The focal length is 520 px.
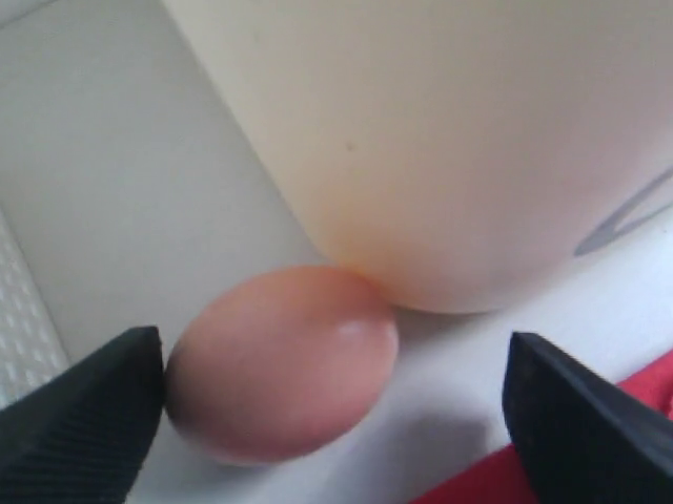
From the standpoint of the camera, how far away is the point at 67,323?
162mm

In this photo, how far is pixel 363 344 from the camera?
111 mm

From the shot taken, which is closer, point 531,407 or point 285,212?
point 531,407

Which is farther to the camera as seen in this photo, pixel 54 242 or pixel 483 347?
pixel 54 242

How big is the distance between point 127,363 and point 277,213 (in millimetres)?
81

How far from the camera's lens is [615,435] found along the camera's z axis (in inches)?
3.08

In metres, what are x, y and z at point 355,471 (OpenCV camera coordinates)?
(0.005, 0.062, 0.132)

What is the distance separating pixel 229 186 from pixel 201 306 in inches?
1.71

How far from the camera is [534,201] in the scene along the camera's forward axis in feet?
0.236

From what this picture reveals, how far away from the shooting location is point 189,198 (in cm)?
17.9

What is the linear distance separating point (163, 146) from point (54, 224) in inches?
1.80

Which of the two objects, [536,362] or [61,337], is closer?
[536,362]

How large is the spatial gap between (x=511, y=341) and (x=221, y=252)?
93 mm

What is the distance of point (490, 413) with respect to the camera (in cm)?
13.5

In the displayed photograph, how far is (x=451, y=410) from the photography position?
0.136 metres

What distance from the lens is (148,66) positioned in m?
0.211

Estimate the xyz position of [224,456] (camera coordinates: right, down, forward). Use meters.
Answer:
(-0.023, 0.047, 0.108)
